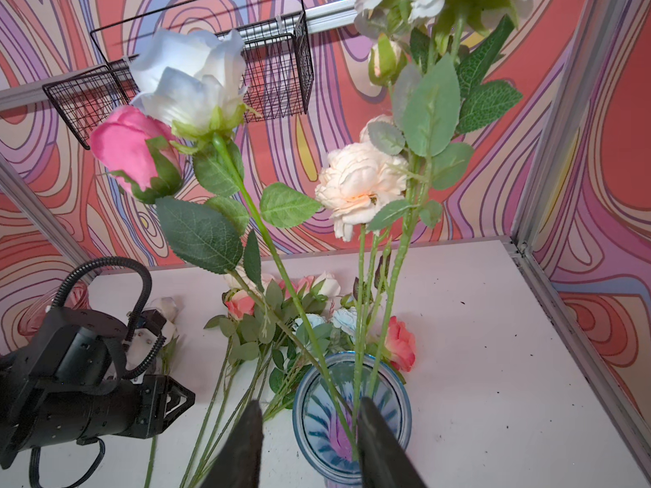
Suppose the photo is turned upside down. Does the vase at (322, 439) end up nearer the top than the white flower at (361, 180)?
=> yes
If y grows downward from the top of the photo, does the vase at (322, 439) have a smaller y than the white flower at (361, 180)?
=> no
